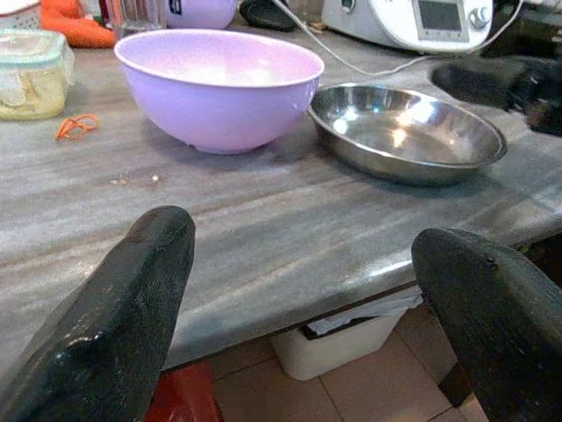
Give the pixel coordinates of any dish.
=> (403,133)
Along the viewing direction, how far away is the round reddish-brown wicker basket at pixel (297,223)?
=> can't see any round reddish-brown wicker basket
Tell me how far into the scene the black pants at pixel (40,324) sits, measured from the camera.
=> not found
